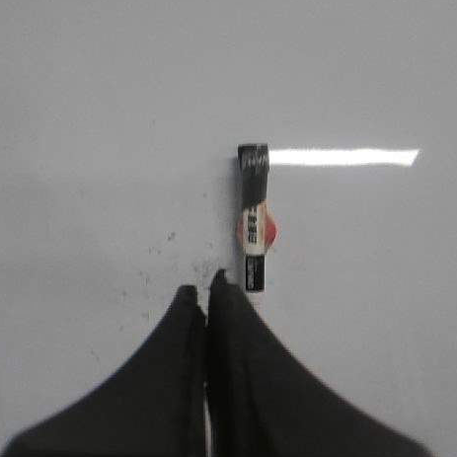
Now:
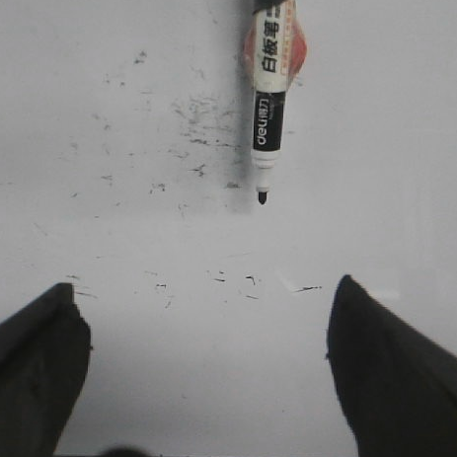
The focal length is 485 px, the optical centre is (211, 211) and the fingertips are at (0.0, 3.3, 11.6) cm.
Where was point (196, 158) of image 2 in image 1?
[207, 299]
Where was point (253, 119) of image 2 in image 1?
[245, 272]
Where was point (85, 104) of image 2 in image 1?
[134, 265]
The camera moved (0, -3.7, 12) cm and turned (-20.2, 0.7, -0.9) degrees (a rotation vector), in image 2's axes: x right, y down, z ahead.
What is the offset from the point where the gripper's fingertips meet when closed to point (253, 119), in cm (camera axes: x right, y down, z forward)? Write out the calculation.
In image 1: (245, 272)
Lens distortion: small
Corrected for the turn = (245, 272) rotated by (20.2, -0.7, 0.9) degrees = (240, 99)
Shift in y = 99 - 119 = -20 px
Pixels from centre = 99 - 211 = -112 px
Depth = (focal length × move down - pixels from centre × move ahead) / shift = (485 × (-3.7) - (-112) × 12) / (-20) = (-1794.5 - (-1344)) / (-20) = -450.5 / (-20) = 22.5 cm
Right of the camera = (x - centre x) × depth / focal length = (253 - 211) × 22.5 / 485 = 1.9 cm
Down from the camera = (y - centre y) × depth / focal length = (119 - 211) × 22.5 / 485 = -4.3 cm
Offset = (right, down, depth) - fingertips = (1.9, -4.3, 22.5) - (0.0, 3.3, 11.6) = (1.9, -7.6, 10.9) cm
Between the fingers? no
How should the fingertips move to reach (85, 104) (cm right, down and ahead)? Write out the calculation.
In image 1: (134, 265)
Lens distortion: small
Corrected for the turn = (134, 265) rotated by (20.2, -0.7, 0.9) degrees = (126, 90)
Shift in x = 126 - 85 = 41 px
Pixels from centre = 126 - 211 = -85 px
Depth = (focal length × move right - pixels from centre × move ahead) / shift = (485 × 0 - (-85) × 12) / 41 = (0 - (-1020)) / 41 = 1020 / 41 = 24.9 cm
Right of the camera = (x - centre x) × depth / focal length = (85 - 211) × 24.9 / 485 = -6.5 cm
Down from the camera = (y - centre y) × depth / focal length = (104 - 211) × 24.9 / 485 = -5.5 cm
Offset = (right, down, depth) - fingertips = (-6.5, -5.5, 24.9) - (0.0, 3.3, 11.6) = (-6.5, -8.8, 13.3) cm
Between the fingers? no
